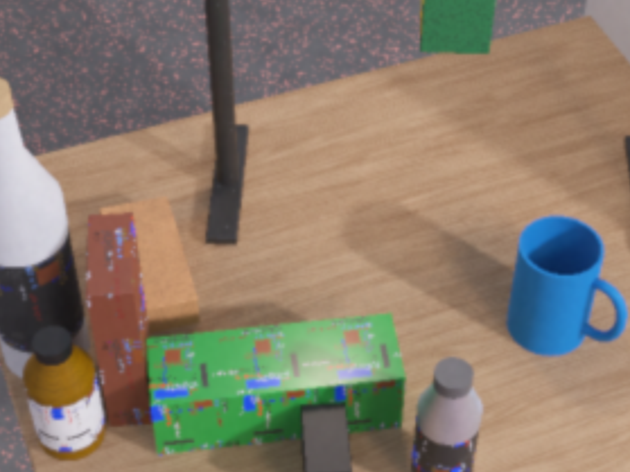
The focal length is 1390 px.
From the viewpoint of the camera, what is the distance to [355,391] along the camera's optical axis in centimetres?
113.4

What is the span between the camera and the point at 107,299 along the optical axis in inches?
41.72

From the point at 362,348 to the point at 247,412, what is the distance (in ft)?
0.355

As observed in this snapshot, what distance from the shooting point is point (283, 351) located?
3.765ft

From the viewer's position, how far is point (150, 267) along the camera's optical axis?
1259 mm

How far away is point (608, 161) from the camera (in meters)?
1.404

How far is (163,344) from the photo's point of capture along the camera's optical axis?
1152 millimetres

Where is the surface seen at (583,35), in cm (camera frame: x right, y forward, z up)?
(29.8, 154.2, 22.2)

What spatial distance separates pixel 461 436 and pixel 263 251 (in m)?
0.334

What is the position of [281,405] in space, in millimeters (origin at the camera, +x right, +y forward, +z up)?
(-28, 1133, -138)

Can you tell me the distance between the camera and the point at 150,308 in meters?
1.227

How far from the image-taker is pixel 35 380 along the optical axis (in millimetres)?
1095

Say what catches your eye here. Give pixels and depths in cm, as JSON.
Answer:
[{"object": "bottle", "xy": [19, 233], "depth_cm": 107.8}, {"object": "mug", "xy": [558, 301], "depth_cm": 117.9}]
